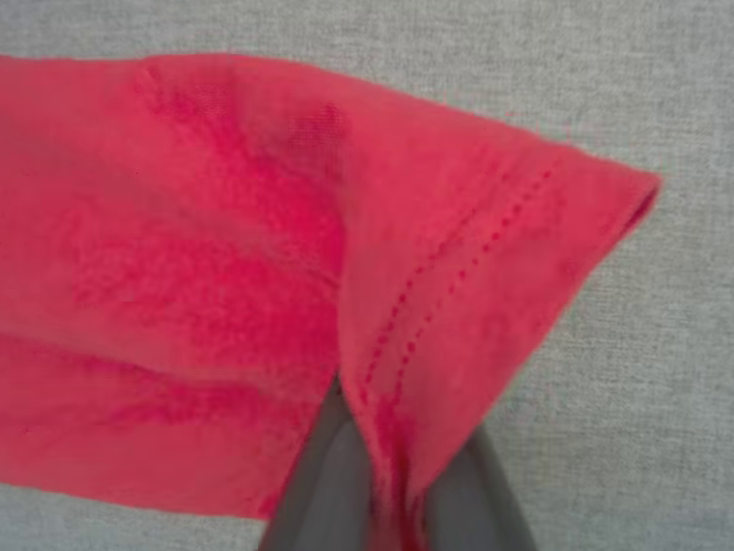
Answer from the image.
What distance separates the surface at (620, 549) from the camera (cm)? A rough figure will do. Answer: ~14 centimeters
Please estimate how far the surface at (176, 253) lies from the surface at (620, 549). Report lengths in cm. A rough figure will do. Answer: ~16 centimeters
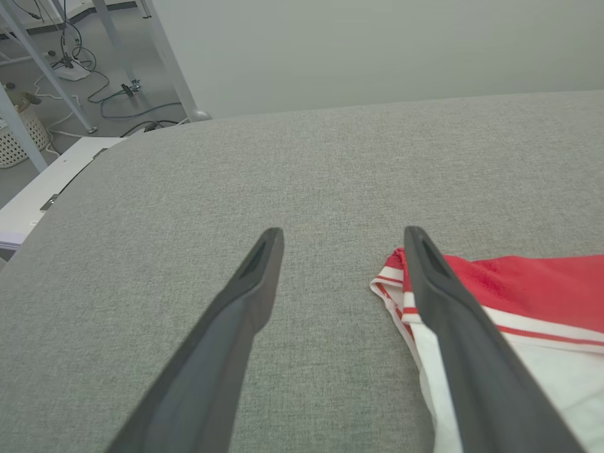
What distance separates the surface at (73, 246) from the camera (cm)? A rough figure will do. Answer: ~29 centimeters
Please estimate how far the surface at (18, 300) lies from the surface at (486, 79). Report lengths in cm. A rough figure will do. Answer: ~71 centimeters
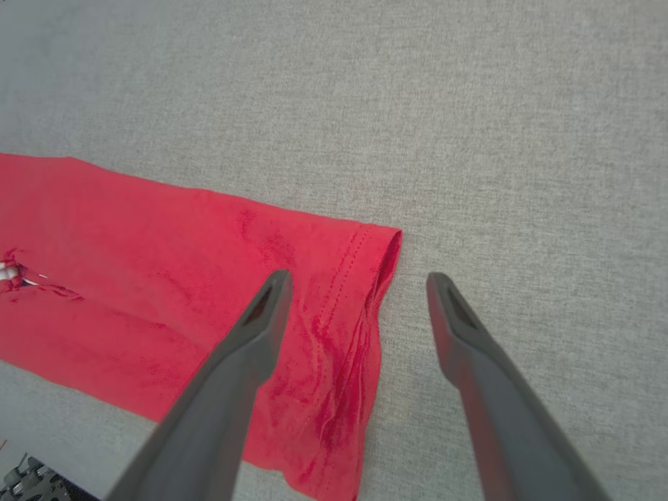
What distance separates the surface at (352, 85) from the camera (cm)? A rough figure will do. Answer: ~20 centimeters
Please estimate how far the surface at (443, 202) lies from the surface at (165, 193). Report lengths in cm. A rough figure will do. Answer: ~17 centimeters
